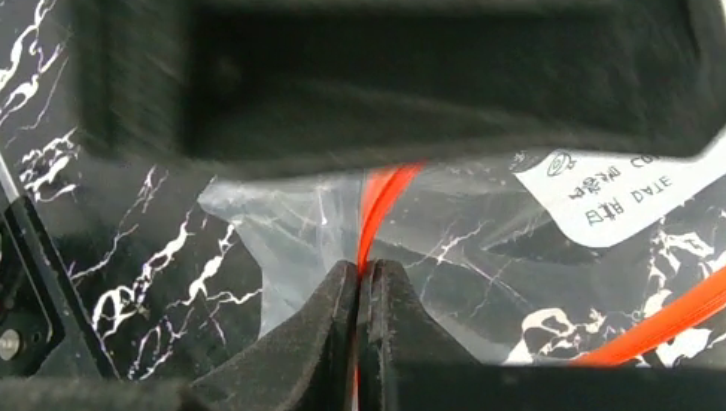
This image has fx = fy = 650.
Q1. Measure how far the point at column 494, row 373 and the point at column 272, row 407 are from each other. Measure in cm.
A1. 4.1cm

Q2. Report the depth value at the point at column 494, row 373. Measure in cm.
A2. Somewhere near 3.4cm.

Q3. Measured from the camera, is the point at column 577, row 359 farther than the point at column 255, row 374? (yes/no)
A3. yes

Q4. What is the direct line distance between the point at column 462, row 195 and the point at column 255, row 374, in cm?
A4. I'd say 23.7cm.

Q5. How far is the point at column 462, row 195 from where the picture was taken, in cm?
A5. It's roughly 31.0cm from the lens.

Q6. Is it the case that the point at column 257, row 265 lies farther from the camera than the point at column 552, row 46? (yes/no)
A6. yes

